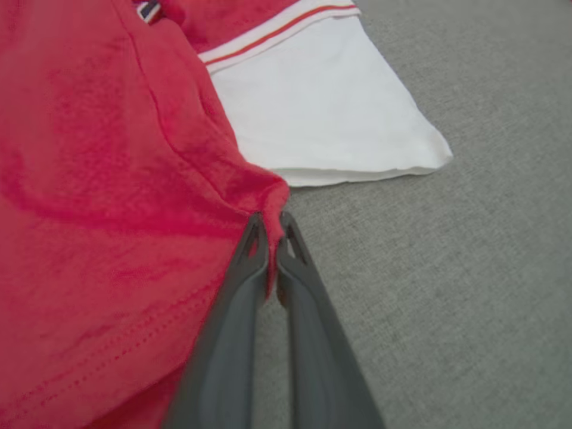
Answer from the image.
Give me the range from the camera to the red shirt located at 31,178. I need it in centimeters. Roughly 10 cm.
Compare the depth of the point at 462,52 and the counter located at 477,298. Which is farther? The point at 462,52.
From the camera, how far is the point at 230,75 in centimeters? Roughly 14 cm.
Of the point at 104,360 and the point at 84,75, which has the smaller depth? The point at 104,360.
